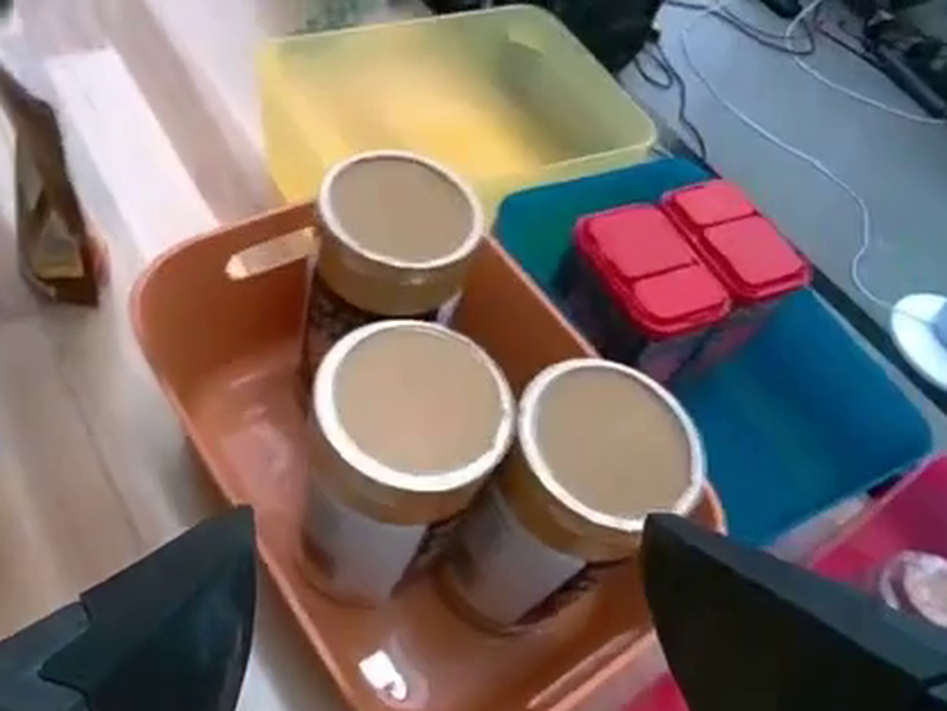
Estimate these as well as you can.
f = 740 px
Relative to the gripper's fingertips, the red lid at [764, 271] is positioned 0.154 m right, 0.001 m up and 0.225 m forward.
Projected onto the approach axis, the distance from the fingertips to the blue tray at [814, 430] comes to 0.232 m.
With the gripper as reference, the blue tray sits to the right.
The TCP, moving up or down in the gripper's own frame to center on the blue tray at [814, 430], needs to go 0.077 m down.
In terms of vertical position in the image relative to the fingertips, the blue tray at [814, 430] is further up.
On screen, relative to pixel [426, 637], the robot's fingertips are higher.
